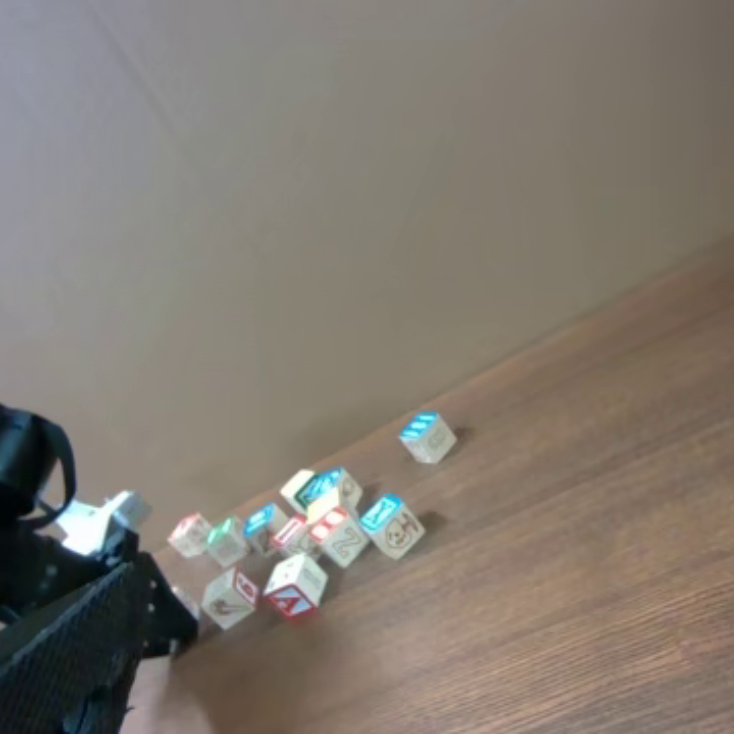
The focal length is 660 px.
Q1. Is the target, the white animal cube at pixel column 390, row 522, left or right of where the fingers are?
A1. left

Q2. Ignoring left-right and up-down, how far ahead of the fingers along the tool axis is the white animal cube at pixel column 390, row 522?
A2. ~30.1 centimeters

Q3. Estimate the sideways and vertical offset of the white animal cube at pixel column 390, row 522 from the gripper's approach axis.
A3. left by 5.2 centimeters / down by 21.9 centimeters

